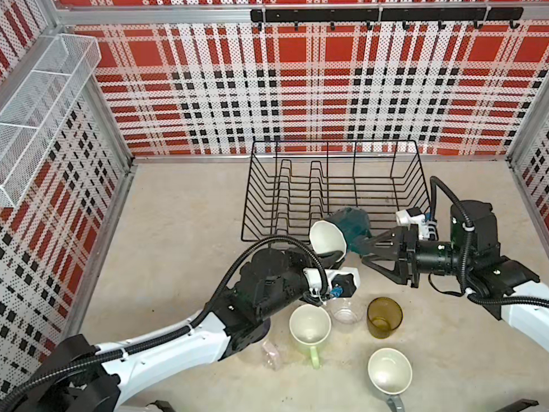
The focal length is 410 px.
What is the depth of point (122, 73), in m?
1.048
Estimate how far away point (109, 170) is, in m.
1.208
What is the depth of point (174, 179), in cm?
119.7
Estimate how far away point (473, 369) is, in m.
0.850
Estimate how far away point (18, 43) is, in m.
0.822
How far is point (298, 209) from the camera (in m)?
1.088
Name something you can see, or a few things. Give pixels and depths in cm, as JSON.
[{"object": "amber glass cup", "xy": [384, 315], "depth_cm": 90.1}, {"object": "white grey-handled mug", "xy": [390, 371], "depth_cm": 85.1}]
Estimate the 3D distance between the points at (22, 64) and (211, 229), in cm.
54.0
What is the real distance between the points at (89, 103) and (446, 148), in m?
1.024
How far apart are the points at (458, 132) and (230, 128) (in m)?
0.681
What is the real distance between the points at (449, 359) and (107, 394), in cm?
68.1
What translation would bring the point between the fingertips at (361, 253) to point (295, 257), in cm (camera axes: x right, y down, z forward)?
-11.9, 0.3, -2.9
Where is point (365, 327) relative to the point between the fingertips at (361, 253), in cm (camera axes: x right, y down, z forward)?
2.9, 17.9, 13.9
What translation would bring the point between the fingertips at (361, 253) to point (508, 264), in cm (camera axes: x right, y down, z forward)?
20.2, -0.1, -13.3
